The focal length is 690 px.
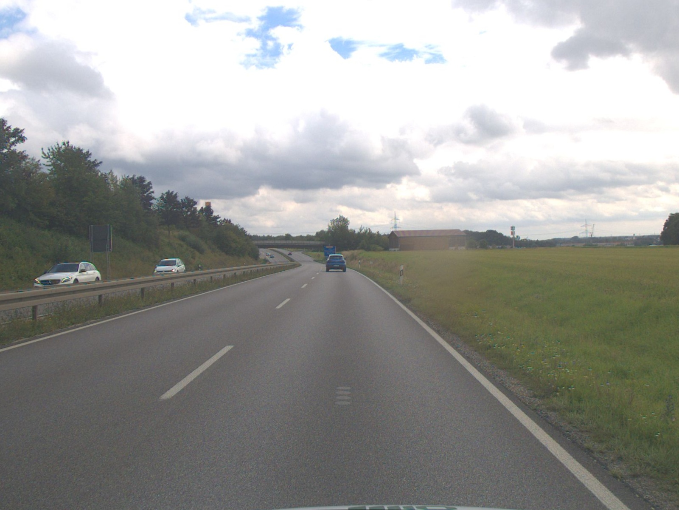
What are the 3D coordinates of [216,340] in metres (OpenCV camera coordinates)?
(-2.15, 1.42, 12.12)

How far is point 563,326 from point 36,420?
38.8ft

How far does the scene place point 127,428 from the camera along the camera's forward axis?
623 centimetres

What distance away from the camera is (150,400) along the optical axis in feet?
23.8

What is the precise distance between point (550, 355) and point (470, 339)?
2204mm

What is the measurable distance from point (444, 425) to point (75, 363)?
6043 millimetres

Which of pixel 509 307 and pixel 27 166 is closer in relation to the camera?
pixel 509 307

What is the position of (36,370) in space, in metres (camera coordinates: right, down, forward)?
(-3.98, 1.45, 9.18)

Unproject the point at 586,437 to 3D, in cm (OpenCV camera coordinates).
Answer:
(211, 149, 578)

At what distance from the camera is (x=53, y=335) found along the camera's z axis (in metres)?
13.3

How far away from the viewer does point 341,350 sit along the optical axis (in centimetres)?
1084

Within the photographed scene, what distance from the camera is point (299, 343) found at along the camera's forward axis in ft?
38.4

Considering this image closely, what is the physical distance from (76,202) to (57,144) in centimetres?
549

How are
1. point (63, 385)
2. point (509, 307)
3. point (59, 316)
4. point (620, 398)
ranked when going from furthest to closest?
point (509, 307) → point (59, 316) → point (63, 385) → point (620, 398)

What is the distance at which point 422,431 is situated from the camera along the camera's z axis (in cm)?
593

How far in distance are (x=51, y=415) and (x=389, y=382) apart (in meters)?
3.70

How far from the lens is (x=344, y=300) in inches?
882

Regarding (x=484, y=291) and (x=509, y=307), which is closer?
(x=509, y=307)

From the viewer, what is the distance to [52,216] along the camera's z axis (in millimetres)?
61179

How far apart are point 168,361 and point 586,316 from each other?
1019 centimetres

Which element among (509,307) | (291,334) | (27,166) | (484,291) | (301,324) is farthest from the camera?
(27,166)

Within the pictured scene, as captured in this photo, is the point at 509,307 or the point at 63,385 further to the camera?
the point at 509,307

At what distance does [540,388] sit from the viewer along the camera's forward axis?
7793 millimetres
